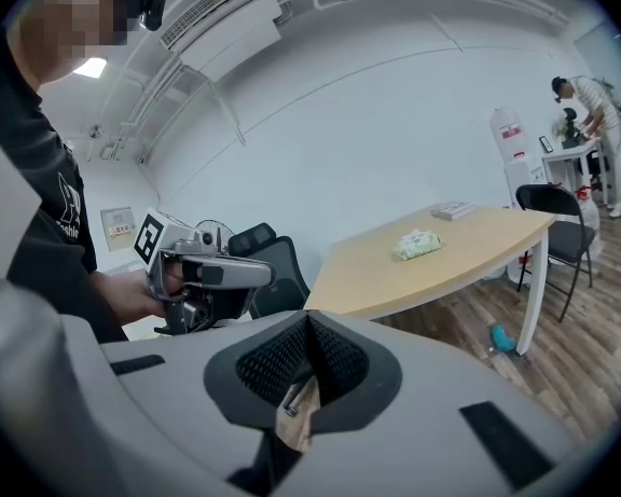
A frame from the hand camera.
- In this picture, how far from the camera is pixel <304, 262>? [mm]
- 1598mm.
- In this picture, how far from the camera is pixel <388, 262>? [mm]
- 655mm.
- In this picture, how far from the camera is pixel <270, 232>? [mm]
- 1147mm.
- In this picture, how far from the camera is pixel <452, 185>? [mm]
- 1080mm.
- In this picture, how far from the camera is pixel <372, 292>? [mm]
- 511mm.
- In this picture, how far from the camera is pixel <229, 207>? [mm]
- 1639mm.
